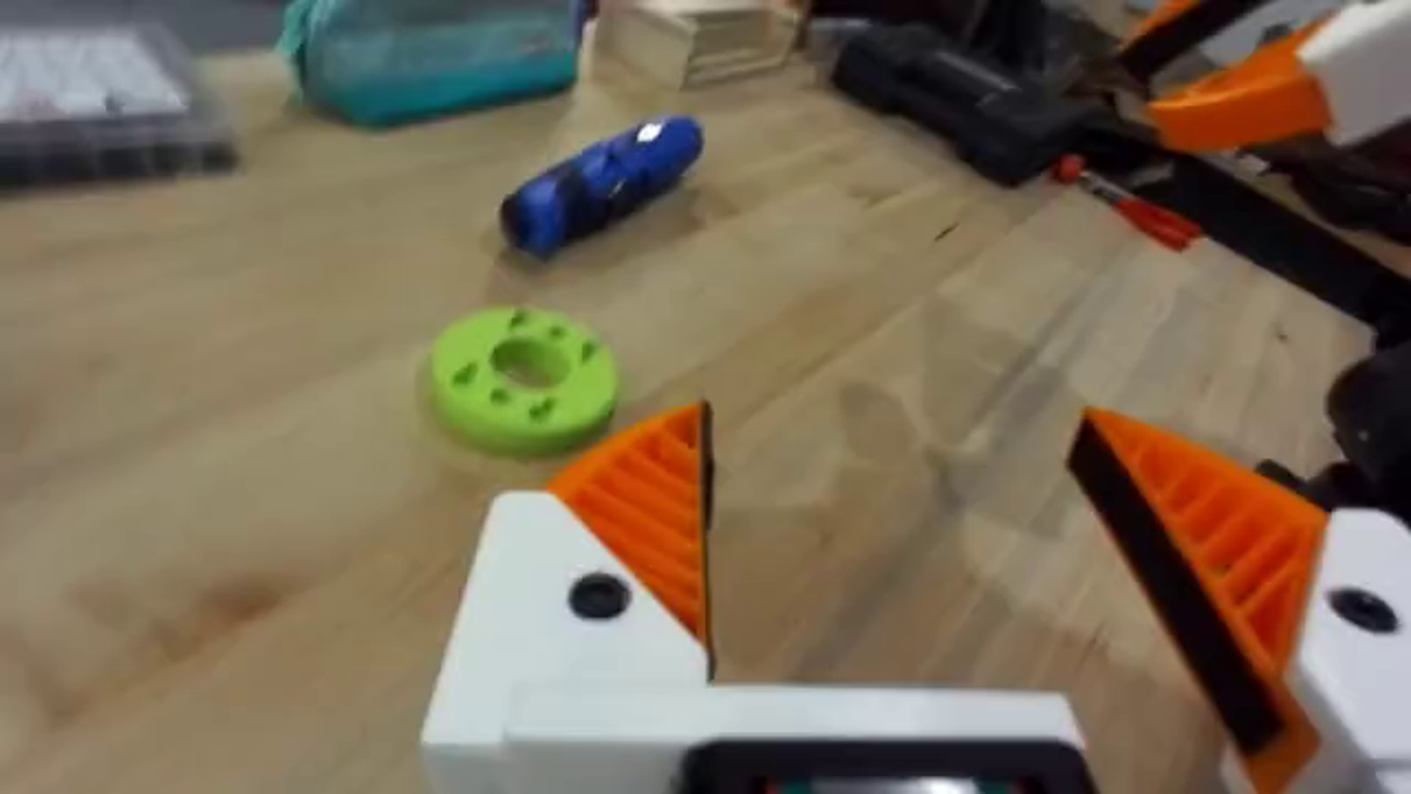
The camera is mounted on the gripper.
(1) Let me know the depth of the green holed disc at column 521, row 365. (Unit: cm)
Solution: 40.5 cm
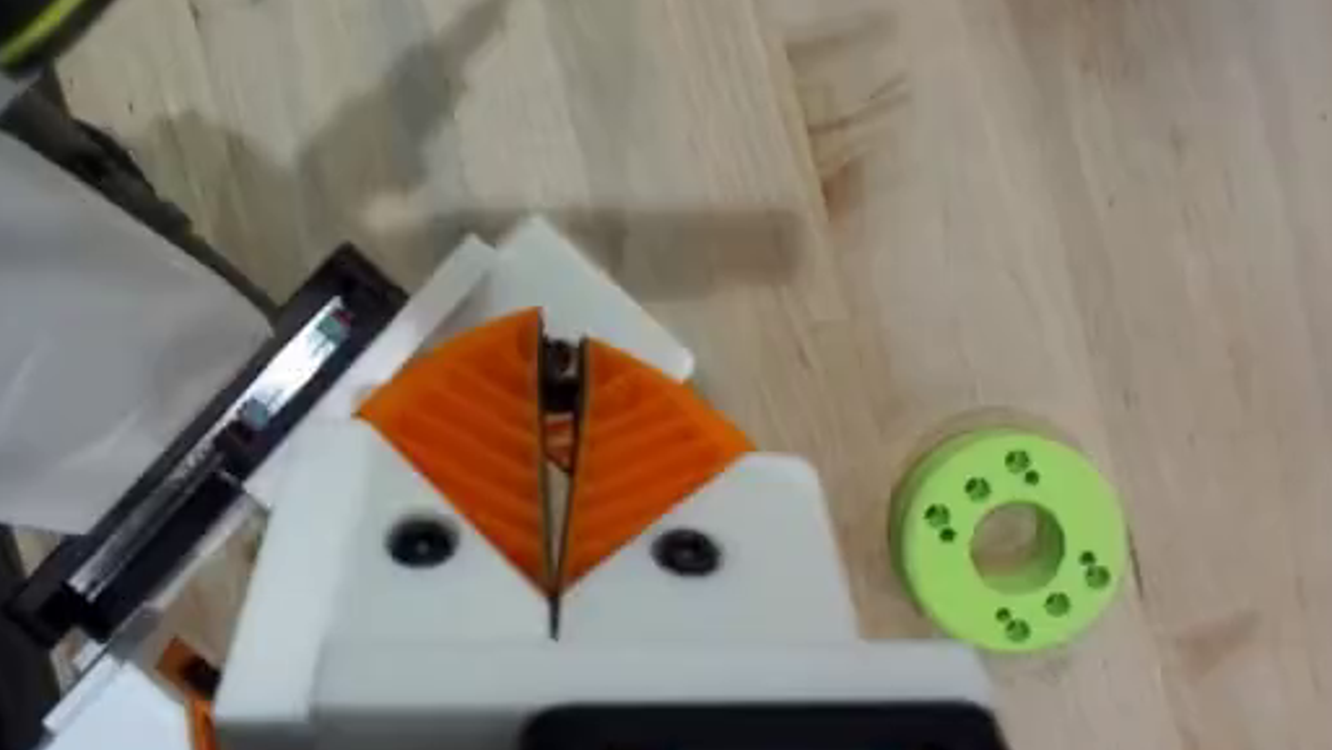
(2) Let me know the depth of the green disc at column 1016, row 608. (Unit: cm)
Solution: 37.8 cm
